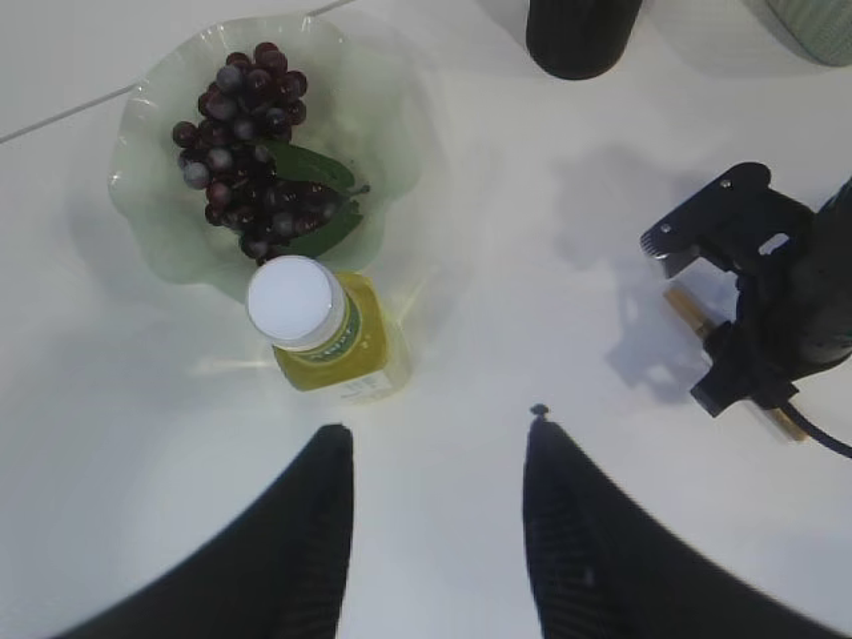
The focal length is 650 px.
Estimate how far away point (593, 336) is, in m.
0.472
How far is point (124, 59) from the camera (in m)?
0.553
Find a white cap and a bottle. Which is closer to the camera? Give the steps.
White cap: at (294, 300), depth ≈ 28.1 cm
Bottle: at (336, 345), depth ≈ 31.0 cm
Depths: 28.1 < 31.0
Closer: white cap
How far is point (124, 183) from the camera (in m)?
0.471
